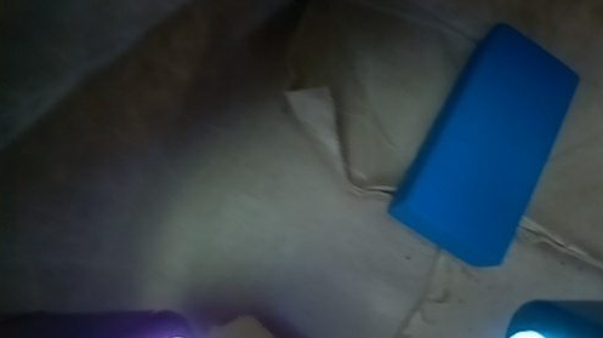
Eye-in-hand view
- lens-to-blue block at (465,192) distance: 100mm
- required jaw opening for the blue block at (465,192): 30mm
